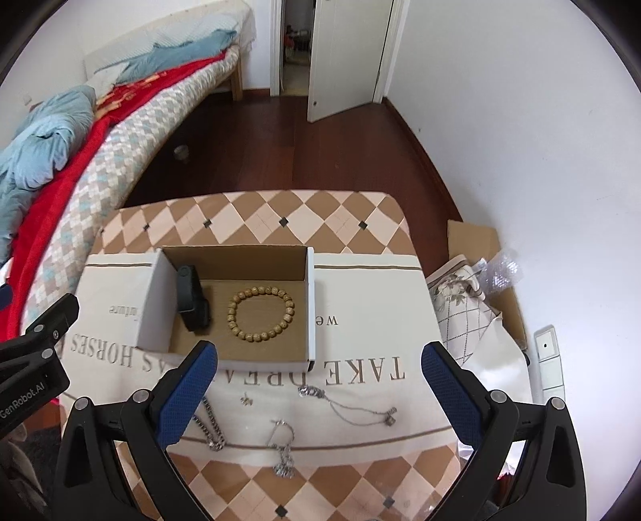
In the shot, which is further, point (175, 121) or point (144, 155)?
point (175, 121)

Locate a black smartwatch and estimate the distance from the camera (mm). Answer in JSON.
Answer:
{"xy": [192, 300], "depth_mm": 240}

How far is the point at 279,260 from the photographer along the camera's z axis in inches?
10.88

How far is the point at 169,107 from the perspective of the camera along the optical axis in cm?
62.2

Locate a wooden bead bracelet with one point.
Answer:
[260,308]

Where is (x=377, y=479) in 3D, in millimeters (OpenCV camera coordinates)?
(65, 231, 198)

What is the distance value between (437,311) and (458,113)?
0.922m

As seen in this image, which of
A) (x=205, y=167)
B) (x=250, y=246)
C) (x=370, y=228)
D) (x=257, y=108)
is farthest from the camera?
(x=257, y=108)

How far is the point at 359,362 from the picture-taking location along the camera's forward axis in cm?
26.9

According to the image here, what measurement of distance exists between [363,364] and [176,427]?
23.4 centimetres

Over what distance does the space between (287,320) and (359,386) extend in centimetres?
11.2

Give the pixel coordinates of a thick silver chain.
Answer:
[212, 427]

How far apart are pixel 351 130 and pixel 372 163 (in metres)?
0.388

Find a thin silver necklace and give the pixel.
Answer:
[389, 419]

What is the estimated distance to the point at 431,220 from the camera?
103.6 cm

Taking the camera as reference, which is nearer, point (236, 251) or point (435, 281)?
point (236, 251)

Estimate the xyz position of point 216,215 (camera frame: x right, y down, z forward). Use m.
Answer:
(-0.163, -0.090, 0.360)

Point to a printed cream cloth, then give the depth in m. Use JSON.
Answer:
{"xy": [360, 360], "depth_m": 0.270}

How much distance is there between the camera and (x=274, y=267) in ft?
0.944

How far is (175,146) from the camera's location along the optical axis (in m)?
1.210

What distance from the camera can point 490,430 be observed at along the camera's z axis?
47 mm

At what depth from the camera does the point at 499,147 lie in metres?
0.635

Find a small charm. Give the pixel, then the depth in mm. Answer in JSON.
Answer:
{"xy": [244, 399], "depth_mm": 236}
